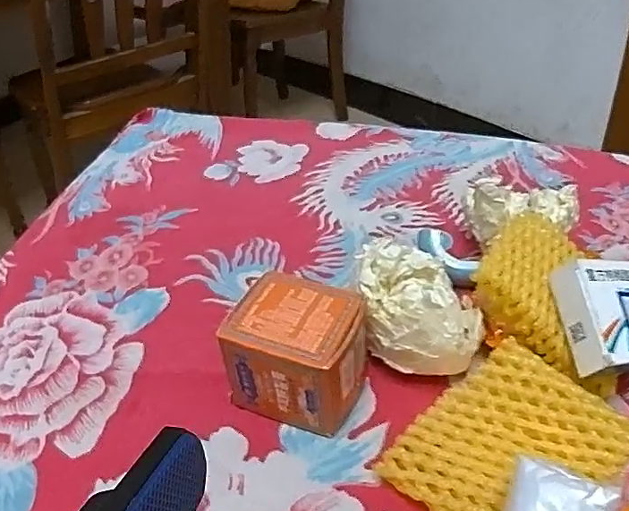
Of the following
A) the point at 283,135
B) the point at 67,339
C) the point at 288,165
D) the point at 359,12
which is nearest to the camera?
the point at 67,339

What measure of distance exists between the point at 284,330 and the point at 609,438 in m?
0.14

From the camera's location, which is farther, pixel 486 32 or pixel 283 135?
pixel 486 32

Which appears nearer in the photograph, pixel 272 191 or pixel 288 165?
pixel 272 191

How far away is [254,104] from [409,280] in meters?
1.54

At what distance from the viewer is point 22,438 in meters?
0.22

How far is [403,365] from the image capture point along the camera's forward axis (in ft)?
0.78

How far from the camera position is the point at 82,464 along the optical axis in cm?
21.4

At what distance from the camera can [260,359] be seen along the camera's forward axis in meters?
0.21

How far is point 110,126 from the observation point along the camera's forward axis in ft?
3.49

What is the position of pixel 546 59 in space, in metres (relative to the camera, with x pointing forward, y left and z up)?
(1.379, -0.625, 0.560)

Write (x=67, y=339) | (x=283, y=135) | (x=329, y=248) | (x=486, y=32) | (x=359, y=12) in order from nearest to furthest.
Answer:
1. (x=67, y=339)
2. (x=329, y=248)
3. (x=283, y=135)
4. (x=486, y=32)
5. (x=359, y=12)

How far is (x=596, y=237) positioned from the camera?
338 mm

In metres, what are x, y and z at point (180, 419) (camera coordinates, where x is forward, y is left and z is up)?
(0.234, 0.062, -0.071)

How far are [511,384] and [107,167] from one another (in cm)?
36.3

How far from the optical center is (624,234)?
342 mm

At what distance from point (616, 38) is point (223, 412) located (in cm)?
139.4

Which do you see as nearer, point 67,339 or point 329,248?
point 67,339

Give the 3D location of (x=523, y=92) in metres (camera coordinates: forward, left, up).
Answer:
(1.483, -0.594, 0.485)

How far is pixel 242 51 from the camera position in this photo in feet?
5.17

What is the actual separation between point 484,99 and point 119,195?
1.44 metres

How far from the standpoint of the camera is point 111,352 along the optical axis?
10.57 inches

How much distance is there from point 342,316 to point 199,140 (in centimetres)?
30.7
